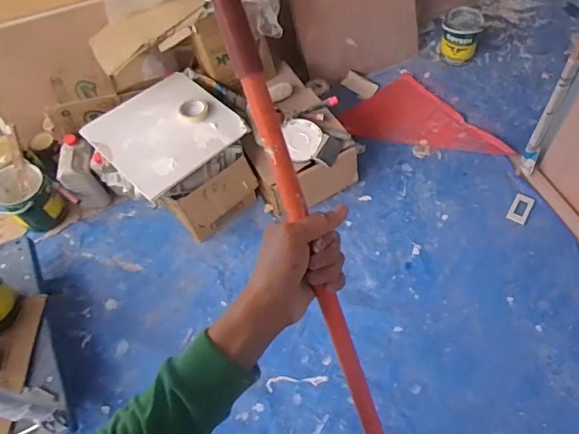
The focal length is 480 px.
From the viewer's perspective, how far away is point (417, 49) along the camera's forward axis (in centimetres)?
215.0

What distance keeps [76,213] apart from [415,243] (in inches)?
48.27

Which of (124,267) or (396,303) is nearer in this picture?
(396,303)

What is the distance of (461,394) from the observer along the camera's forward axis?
143.8 cm

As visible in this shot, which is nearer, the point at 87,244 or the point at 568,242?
the point at 568,242

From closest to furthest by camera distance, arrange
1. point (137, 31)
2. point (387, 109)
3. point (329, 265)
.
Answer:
point (329, 265), point (137, 31), point (387, 109)

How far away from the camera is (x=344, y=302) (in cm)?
160.1

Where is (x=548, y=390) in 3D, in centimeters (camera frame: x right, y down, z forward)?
(78.2, 52.4, 137.4)

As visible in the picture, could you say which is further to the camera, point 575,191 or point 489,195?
point 489,195

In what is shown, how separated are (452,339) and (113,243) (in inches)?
48.08

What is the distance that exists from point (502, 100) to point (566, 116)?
603 millimetres

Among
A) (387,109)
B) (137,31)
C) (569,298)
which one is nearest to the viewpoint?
(569,298)

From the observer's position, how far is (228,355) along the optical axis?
441mm

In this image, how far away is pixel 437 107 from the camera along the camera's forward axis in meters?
2.00

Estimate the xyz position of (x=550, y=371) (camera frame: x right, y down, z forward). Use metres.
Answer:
(0.795, 0.472, 1.385)

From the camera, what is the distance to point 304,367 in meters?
1.51

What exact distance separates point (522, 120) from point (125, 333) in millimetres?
1720

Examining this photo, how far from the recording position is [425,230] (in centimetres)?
172.8

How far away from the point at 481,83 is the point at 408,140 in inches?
20.12

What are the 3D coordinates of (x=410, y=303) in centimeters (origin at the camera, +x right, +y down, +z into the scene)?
(41.1, 29.0, 159.2)

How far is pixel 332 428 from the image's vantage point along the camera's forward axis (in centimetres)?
141.6

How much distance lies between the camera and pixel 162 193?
5.156 feet

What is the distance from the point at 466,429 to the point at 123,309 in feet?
3.81
